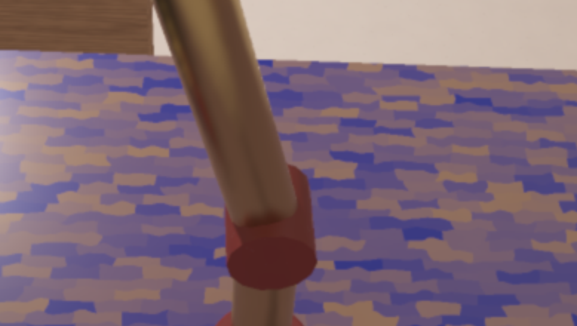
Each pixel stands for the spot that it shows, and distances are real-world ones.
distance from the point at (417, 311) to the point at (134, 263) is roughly 263 millimetres
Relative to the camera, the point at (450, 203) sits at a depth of 1110 millimetres.
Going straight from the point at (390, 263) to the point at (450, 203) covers 99 millimetres.
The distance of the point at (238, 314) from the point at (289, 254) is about 114 millimetres.
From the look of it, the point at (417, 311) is 1023 millimetres from the camera.
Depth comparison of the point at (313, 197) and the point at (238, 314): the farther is the point at (313, 197).
